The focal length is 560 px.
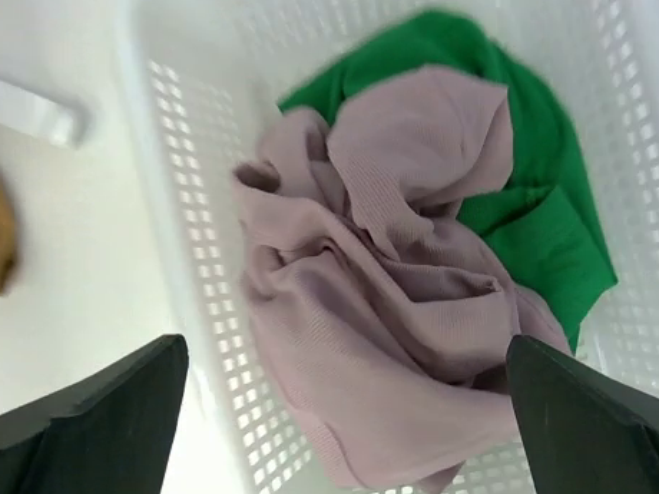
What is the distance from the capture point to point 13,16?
0.43 m

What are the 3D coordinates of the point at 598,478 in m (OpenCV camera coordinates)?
(0.047, 0.040, 0.093)

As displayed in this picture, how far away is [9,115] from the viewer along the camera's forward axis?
407 millimetres

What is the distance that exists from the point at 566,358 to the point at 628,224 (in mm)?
219

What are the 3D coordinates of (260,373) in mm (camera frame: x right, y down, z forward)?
(-40, 73, 322)

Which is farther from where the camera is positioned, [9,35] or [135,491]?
[9,35]

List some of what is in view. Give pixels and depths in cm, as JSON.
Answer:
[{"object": "white basket", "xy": [162, 142], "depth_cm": 30.3}]

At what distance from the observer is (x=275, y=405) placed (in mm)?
327

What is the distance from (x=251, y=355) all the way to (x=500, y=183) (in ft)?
0.55

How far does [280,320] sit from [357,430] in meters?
0.07

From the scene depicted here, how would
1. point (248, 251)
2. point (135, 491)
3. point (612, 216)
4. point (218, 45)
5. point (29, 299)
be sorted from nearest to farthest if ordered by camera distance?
point (135, 491) < point (248, 251) < point (612, 216) < point (218, 45) < point (29, 299)

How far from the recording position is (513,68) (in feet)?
1.13

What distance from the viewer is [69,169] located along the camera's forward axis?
0.42 meters

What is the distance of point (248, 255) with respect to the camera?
0.947ft

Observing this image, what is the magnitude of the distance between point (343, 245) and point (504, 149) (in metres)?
0.11

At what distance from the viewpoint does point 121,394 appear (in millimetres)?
109

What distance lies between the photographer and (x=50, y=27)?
42.6 cm

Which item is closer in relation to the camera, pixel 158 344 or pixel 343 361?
pixel 158 344
